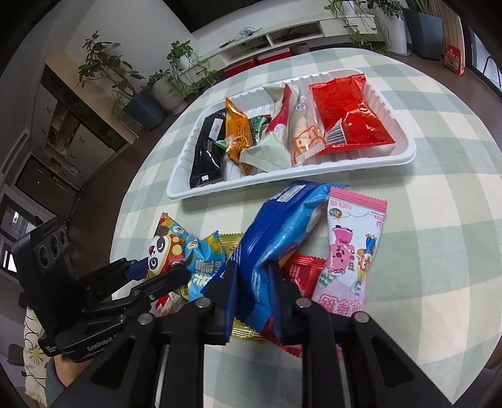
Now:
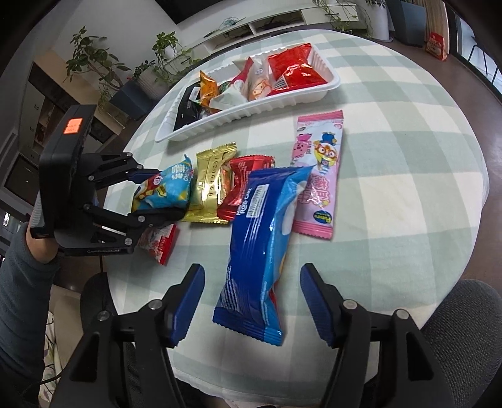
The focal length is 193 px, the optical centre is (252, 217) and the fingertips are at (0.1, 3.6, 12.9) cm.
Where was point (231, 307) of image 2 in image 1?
out of view
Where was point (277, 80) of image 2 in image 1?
[329, 128]
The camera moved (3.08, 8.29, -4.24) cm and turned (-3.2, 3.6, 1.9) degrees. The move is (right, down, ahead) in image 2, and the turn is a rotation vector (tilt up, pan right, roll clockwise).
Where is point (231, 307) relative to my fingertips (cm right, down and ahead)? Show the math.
Match in image 1: out of view, so can't triangulate
Estimated depth ≈ 12.3 cm
Right of the camera ≈ -1.5 cm
Down from the camera ≈ 6.2 cm
Offset = (right, down, depth) − fingertips = (-1.5, 6.2, 12.3) − (0.1, 3.6, 12.9) = (-1.6, 2.6, -0.6) cm
Between the fingers? no
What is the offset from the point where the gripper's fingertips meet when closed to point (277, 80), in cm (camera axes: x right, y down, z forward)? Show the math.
Match in image 1: (329, 128)
Lens distortion: too large to triangulate
Estimated depth ≈ 20.8 cm
Right of the camera ≈ 3.4 cm
Down from the camera ≈ -18.4 cm
Offset = (right, down, depth) − fingertips = (3.4, -18.4, 20.8) − (0.1, 3.6, 12.9) = (3.3, -22.0, 7.9) cm
Between the fingers? no
